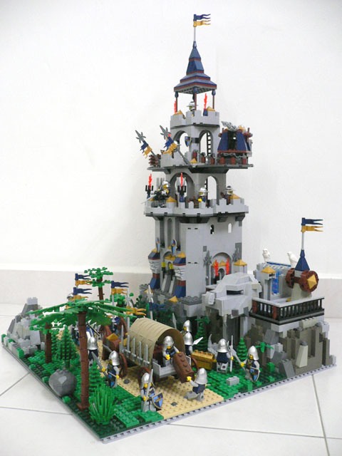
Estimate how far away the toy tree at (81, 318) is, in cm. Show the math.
Endpoints: (142, 309), (82, 409)
Actual span ≈ 14.0 cm
Apparent span = √((142 − 82)² + (409 − 309)²) = 117 px
Focal length ≈ 460 px
Distance from the camera = focal length × actual span / apparent span = 460 × 14.0 / 117 = 55.0 cm
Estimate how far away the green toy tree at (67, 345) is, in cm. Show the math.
Endpoints: (62, 330), (73, 369)
Actual span ≈ 5.9 cm
Apparent span = √((73 − 62)² + (369 − 330)²) = 41 px
Distance from the camera = focal length × actual span / apparent span = 460 × 5.9 / 41 = 66.2 cm
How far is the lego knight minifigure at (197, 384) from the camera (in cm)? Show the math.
Endpoints: (203, 368), (192, 400)
Actual span ≈ 4.2 cm
Apparent span = √((203 − 192)² + (400 − 368)²) = 34 px
Distance from the camera = focal length × actual span / apparent span = 460 × 4.2 / 34 = 56.8 cm
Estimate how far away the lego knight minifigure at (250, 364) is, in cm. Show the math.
Endpoints: (250, 346), (255, 382)
Actual span ≈ 4.9 cm
Apparent span = √((255 − 250)² + (382 − 346)²) = 36 px
Distance from the camera = focal length × actual span / apparent span = 460 × 4.9 / 36 = 62.6 cm
